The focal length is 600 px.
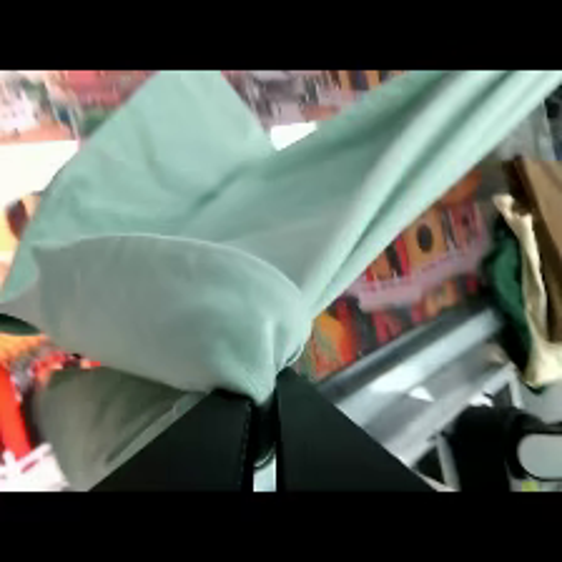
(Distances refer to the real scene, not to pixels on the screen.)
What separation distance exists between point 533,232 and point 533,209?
3.5cm

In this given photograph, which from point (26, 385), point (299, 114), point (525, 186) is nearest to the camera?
point (26, 385)

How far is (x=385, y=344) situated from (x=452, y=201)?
0.859ft

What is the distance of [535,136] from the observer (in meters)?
1.05

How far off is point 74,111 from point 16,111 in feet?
0.15

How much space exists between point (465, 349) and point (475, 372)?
55mm

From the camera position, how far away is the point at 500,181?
96.5cm

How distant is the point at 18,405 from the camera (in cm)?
43.8

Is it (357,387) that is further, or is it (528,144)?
(528,144)

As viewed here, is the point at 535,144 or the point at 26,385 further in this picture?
the point at 535,144

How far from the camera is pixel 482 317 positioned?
2.974ft

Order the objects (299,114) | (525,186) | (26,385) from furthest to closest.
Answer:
(525,186) → (299,114) → (26,385)

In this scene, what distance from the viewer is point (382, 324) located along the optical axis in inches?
29.61

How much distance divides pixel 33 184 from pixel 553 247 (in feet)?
2.51

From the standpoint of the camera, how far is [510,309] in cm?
93.1

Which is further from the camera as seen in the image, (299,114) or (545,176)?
(545,176)

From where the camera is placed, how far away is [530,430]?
72.4 centimetres

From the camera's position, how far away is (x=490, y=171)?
3.115 feet

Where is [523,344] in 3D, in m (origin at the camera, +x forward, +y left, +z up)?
(0.972, -0.421, -0.088)

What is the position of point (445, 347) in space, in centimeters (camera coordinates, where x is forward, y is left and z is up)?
(82.4, -25.1, -7.8)

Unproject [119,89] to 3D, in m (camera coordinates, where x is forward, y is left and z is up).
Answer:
(0.515, 0.122, 0.173)

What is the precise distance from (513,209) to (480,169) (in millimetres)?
80

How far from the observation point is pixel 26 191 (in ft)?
1.50
